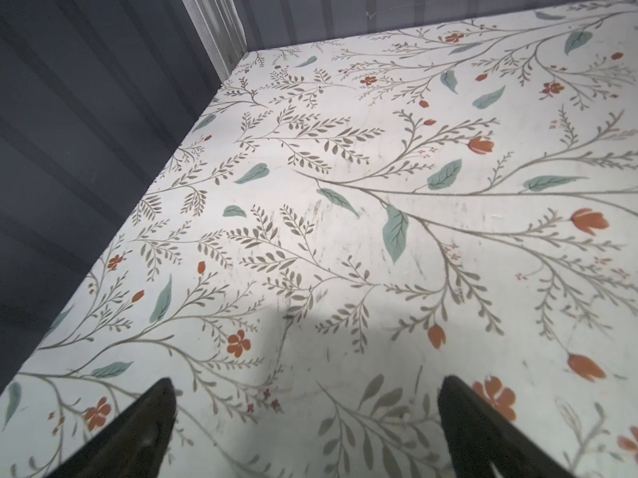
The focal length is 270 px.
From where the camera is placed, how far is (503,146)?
0.612ft

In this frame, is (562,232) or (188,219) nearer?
(562,232)

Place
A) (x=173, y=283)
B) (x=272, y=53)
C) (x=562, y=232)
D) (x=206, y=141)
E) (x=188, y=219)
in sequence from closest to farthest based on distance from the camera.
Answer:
(x=562, y=232) → (x=173, y=283) → (x=188, y=219) → (x=206, y=141) → (x=272, y=53)

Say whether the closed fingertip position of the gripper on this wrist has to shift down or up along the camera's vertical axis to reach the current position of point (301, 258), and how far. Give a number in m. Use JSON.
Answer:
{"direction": "up", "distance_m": 0.039}

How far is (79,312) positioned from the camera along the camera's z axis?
0.19 metres

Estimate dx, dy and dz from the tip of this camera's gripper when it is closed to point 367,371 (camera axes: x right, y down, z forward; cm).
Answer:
(2.9, 1.0, 4.0)

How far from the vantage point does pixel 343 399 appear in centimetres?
12.9

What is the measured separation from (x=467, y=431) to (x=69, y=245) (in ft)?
1.10

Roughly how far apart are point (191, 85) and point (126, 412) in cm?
39.8

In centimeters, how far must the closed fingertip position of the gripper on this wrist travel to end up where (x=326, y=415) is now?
4.4

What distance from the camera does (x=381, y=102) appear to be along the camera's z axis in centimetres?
24.2

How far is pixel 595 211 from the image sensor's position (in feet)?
0.50

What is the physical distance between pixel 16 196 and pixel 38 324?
0.11m

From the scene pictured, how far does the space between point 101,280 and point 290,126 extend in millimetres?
202

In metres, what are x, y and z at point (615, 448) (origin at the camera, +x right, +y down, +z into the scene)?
(0.109, 0.072, 0.104)

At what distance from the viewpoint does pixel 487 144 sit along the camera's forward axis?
0.19 m

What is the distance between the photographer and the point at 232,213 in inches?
8.29

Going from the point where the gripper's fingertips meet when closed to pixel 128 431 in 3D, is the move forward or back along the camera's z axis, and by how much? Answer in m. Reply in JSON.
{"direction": "back", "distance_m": 0.026}

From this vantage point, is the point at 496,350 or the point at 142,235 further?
the point at 142,235

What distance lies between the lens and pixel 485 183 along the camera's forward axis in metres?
0.17

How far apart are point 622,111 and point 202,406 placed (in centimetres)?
30.5

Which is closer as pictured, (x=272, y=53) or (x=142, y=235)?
(x=142, y=235)

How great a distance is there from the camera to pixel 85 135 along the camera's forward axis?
0.823 ft

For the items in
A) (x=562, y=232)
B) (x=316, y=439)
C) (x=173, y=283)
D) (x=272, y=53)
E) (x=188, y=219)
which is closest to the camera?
(x=316, y=439)

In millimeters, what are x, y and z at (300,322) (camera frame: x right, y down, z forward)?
(-11, 45, 153)

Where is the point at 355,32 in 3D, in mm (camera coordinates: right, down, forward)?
(48, -256, 358)

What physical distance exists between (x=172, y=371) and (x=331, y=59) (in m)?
0.32
